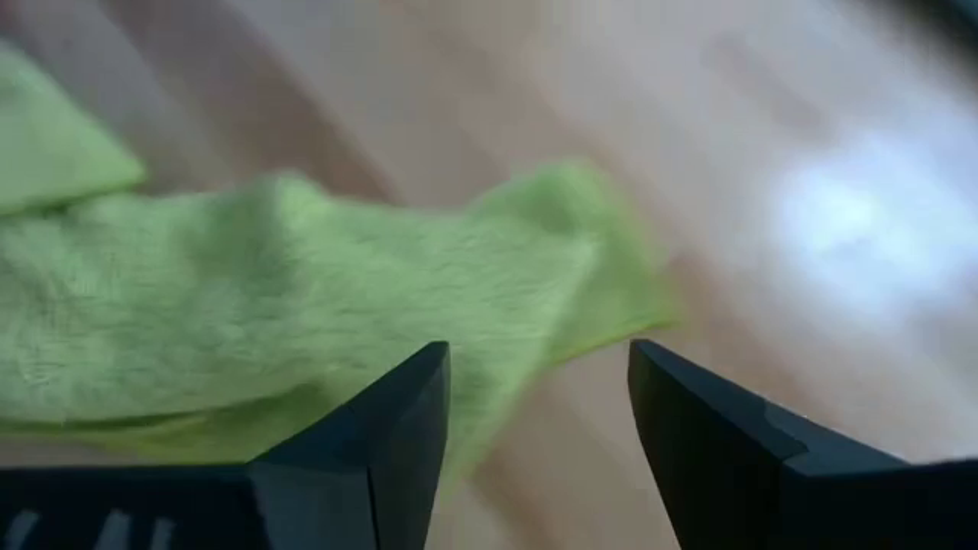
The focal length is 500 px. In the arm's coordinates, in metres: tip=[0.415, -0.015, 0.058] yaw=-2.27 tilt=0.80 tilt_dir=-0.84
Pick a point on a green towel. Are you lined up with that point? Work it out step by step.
Green towel: at (211, 310)
Going straight down, the gripper lands at: (494, 412)
Error right in the image ≈ -0.098 m
Error up in the image ≈ 0.031 m
Image right, in the arm's axes = (cos(yaw), sin(yaw)) = (cos(-2.27), sin(-2.27)) = (-0.644, -0.765)
Image up, in the arm's axes = (-sin(yaw), cos(yaw)) = (0.765, -0.644)
Move = error right × image right + error up × image up = -0.098 × (-0.644, -0.765) + 0.031 × (0.765, -0.644) = (0.087, 0.055) m
Target = tip + move = (0.415, -0.015) + (0.087, 0.055) = (0.502, 0.040) m
Length of the move = √(0.087² + 0.055²) = 0.103 m
Lined up (within 0.02 m)? 0.103 ≥ 0.02, so no
